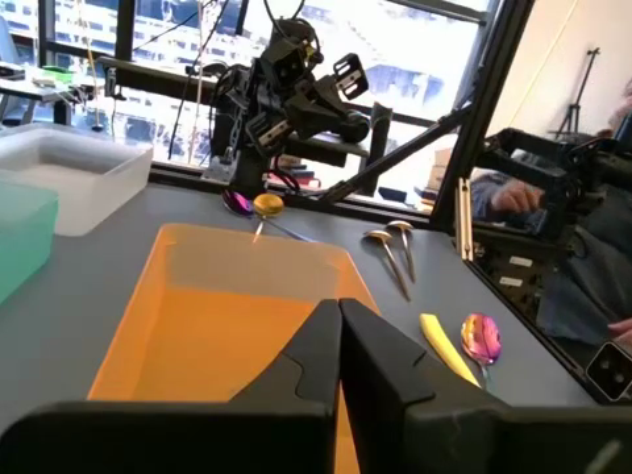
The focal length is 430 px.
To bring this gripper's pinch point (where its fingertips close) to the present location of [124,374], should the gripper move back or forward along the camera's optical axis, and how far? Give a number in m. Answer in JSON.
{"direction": "forward", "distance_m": 0.158}

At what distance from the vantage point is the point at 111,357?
0.766 feet

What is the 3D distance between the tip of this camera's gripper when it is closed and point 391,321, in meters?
0.375

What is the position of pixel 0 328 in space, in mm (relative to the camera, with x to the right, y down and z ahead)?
(-246, 71, 316)

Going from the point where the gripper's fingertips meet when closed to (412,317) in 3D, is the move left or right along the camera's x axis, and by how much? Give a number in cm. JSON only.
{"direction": "right", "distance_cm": 10.4}

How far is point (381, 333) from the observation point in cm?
8.3

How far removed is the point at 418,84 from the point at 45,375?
354.0 centimetres

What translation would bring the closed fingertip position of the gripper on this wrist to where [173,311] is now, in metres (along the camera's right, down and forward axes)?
(-0.138, 0.049, 0.280)

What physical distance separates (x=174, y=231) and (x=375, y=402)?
362 millimetres

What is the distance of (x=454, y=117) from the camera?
2.432ft

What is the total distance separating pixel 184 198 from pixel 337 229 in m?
0.253

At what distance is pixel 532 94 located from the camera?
10.814 feet

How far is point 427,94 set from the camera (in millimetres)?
3466

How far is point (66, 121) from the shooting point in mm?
2067

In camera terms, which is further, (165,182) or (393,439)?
(165,182)

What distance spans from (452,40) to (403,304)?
11.085ft

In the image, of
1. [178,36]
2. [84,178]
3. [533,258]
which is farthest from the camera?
[178,36]

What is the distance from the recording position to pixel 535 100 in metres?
3.314

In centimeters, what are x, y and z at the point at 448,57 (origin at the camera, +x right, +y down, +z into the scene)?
(102.6, -140.3, 337.9)

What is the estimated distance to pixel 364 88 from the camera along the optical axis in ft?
1.949

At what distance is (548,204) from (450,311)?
1.487 ft

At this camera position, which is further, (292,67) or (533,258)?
(533,258)

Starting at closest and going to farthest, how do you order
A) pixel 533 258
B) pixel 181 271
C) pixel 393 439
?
pixel 393 439 < pixel 181 271 < pixel 533 258

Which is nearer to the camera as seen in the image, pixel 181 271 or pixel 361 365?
pixel 361 365

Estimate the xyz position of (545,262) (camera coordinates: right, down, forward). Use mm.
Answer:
(442, 50, 839)

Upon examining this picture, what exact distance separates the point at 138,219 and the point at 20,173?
22.4 centimetres

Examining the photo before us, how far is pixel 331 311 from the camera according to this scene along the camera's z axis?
9.6 centimetres
